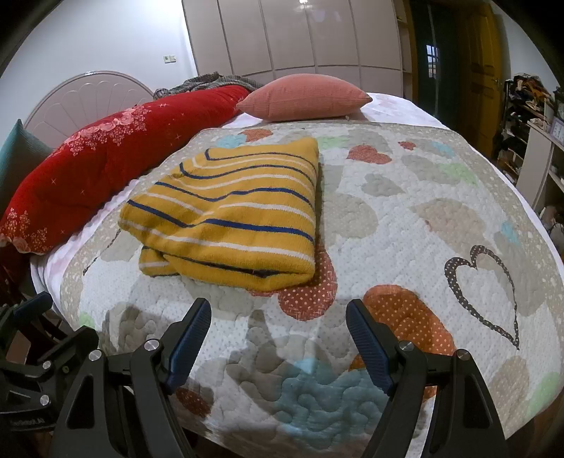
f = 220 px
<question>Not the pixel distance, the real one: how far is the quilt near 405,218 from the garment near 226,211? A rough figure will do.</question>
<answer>206 millimeters</answer>
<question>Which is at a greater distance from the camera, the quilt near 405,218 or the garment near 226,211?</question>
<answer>the quilt</answer>
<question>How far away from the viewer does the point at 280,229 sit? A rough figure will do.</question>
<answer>175 millimeters</answer>
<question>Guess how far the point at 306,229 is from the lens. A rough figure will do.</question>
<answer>176 millimeters</answer>
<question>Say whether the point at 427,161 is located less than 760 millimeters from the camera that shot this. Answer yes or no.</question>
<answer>yes</answer>
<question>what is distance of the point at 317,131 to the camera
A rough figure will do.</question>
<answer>498 millimeters</answer>
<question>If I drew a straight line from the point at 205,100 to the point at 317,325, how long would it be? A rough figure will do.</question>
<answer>880 millimeters</answer>
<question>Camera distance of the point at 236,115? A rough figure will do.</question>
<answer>918 millimeters</answer>
